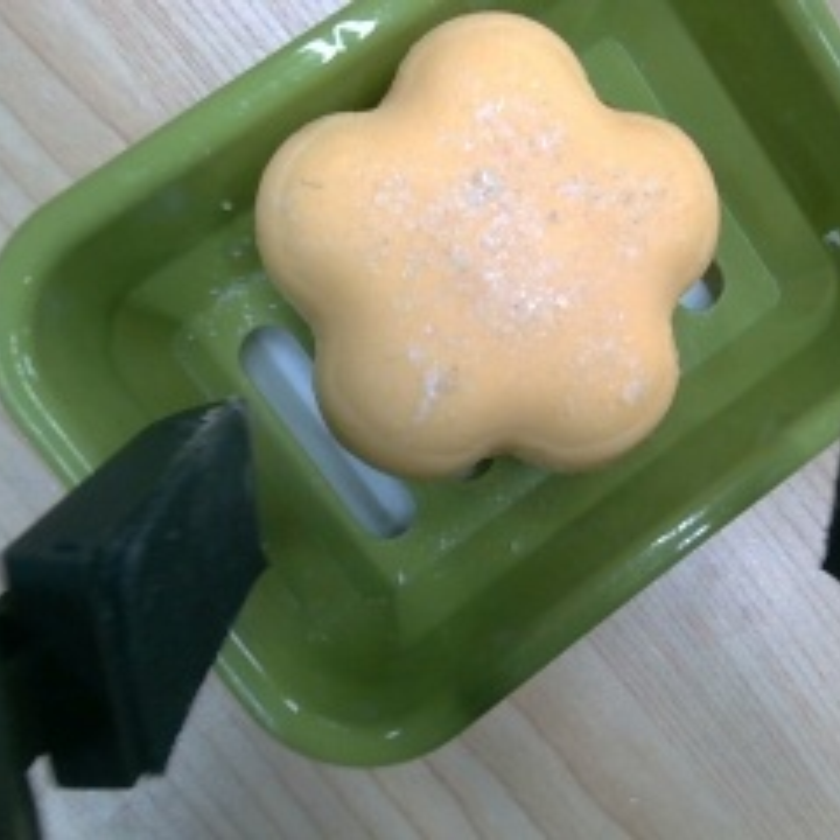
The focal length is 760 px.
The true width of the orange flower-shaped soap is 5 centimeters.
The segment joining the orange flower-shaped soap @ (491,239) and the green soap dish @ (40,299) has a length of 6 centimeters.
